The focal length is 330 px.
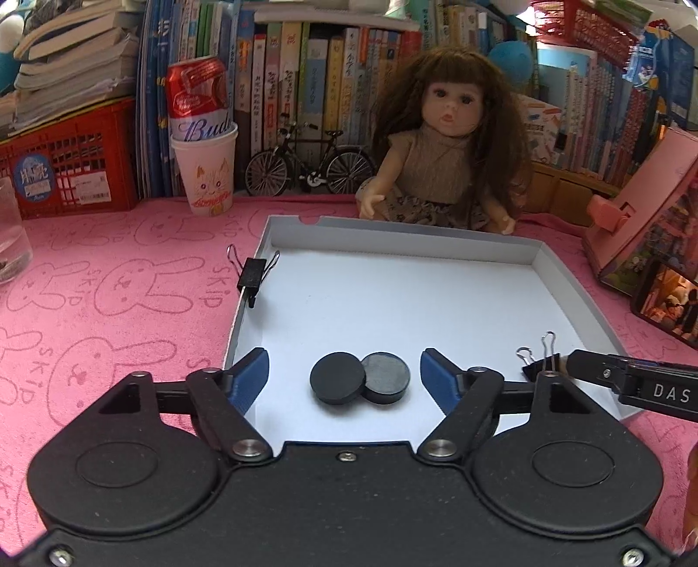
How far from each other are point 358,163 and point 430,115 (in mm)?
133

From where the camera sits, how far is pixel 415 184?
365 millimetres

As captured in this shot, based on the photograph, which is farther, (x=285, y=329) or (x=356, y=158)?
(x=356, y=158)

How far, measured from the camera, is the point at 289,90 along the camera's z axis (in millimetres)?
372

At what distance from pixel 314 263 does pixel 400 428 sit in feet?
0.564

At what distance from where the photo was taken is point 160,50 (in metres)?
0.273

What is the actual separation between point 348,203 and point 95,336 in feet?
1.084

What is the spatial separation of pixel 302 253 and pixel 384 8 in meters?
0.347

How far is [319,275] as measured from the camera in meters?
0.287

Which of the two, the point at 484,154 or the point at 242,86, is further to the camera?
the point at 242,86

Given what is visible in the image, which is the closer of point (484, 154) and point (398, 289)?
point (398, 289)

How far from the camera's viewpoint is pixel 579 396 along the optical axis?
0.237ft

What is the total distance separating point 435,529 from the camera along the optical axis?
39 mm

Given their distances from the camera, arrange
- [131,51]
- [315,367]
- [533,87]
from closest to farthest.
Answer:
[315,367] < [131,51] < [533,87]

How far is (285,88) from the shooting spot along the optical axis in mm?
369

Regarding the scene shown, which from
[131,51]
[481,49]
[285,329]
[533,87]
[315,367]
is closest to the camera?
[315,367]

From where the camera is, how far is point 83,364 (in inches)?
6.88

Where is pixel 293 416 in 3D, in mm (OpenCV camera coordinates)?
(-32, 83, 177)

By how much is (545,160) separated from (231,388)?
541mm

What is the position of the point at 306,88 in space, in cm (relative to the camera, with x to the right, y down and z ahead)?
(-5.5, -25.2, 38.5)

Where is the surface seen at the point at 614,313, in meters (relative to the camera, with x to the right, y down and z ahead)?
(0.329, 0.047, 0.297)

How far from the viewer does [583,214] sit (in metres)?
0.461

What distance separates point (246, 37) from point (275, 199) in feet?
0.732
